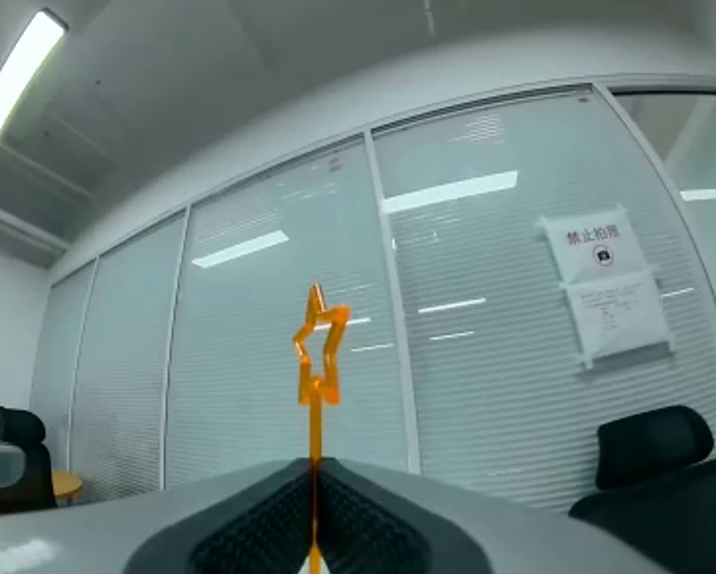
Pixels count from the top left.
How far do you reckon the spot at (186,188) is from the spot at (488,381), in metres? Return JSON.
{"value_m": 2.00}
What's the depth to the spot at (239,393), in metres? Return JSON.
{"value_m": 1.09}
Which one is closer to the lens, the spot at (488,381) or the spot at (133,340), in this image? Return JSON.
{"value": "spot at (488,381)"}
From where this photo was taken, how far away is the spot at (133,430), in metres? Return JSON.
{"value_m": 1.20}
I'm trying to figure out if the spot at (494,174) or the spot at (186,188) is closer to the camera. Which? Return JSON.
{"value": "spot at (494,174)"}
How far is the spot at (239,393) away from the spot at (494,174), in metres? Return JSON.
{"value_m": 1.34}
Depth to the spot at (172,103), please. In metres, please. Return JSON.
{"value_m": 2.13}
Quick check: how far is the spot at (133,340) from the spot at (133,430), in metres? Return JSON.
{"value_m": 0.53}
